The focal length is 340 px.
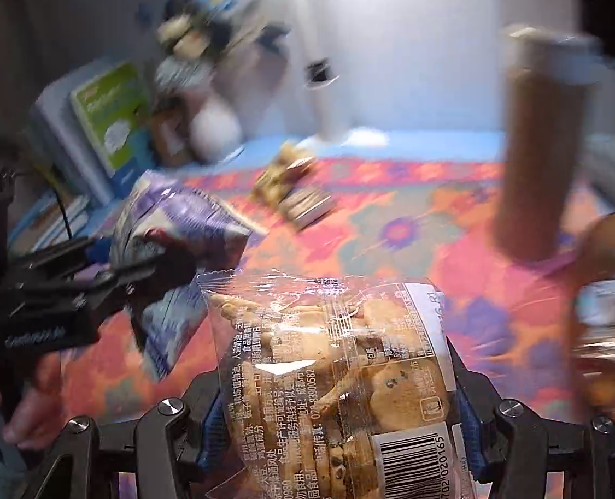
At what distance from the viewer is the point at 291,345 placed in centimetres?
9.6

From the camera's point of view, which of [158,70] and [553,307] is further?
[158,70]

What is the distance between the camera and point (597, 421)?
5.5cm

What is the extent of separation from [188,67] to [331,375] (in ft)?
1.709

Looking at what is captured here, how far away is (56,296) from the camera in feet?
0.386

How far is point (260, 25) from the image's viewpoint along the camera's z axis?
44.7 centimetres

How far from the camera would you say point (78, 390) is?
0.275 m

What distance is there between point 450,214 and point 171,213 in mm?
268

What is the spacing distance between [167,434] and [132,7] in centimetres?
75.4

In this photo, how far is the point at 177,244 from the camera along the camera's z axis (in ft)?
0.523

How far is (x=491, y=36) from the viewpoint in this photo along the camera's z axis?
350 millimetres

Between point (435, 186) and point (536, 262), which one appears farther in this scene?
point (435, 186)

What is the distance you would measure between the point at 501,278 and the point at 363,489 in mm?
230

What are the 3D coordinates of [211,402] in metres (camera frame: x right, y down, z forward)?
(-0.029, 0.044, 0.088)

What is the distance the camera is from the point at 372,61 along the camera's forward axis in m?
0.452

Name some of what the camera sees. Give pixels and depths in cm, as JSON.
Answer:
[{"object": "vase", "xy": [214, 130], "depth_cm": 54.7}, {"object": "green book", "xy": [113, 114], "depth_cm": 56.8}, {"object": "snack bag", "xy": [181, 229], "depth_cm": 15.6}, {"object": "tan cylinder", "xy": [537, 146], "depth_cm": 18.5}, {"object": "cookie bag", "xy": [334, 397], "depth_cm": 8.6}, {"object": "yellow packets", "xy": [287, 182], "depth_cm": 41.8}]

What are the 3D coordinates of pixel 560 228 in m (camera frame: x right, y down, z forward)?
(0.208, -0.019, 0.219)

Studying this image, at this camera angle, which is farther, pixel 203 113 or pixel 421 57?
pixel 203 113
